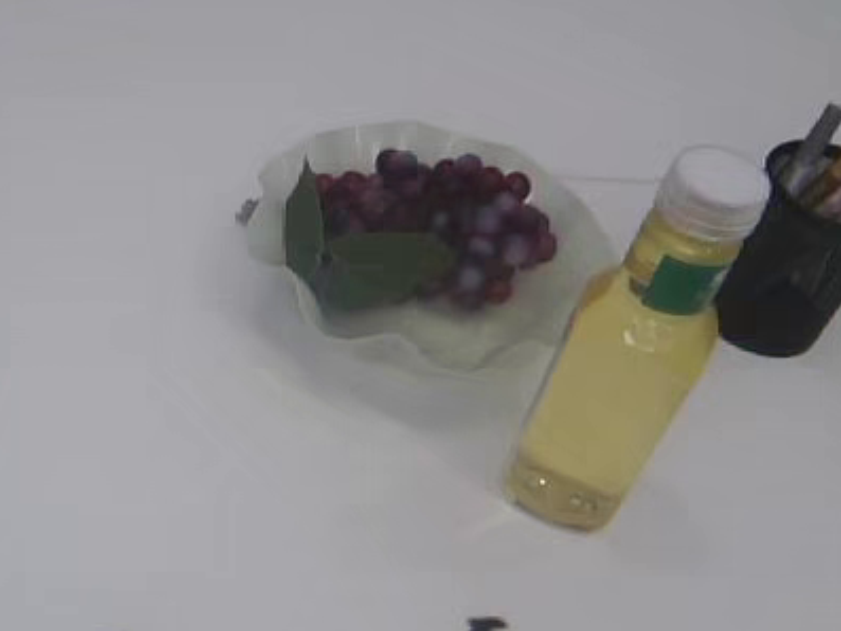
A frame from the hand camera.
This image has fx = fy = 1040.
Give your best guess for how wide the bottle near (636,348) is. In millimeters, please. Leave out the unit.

59

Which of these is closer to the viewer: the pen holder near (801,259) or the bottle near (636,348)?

bottle

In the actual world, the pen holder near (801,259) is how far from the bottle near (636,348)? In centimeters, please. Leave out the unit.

20.2

